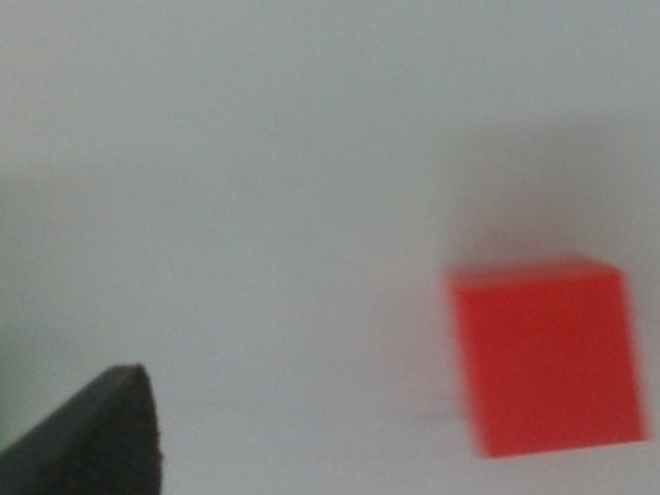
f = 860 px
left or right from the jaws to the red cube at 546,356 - Right.
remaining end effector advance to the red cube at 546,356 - 4in.
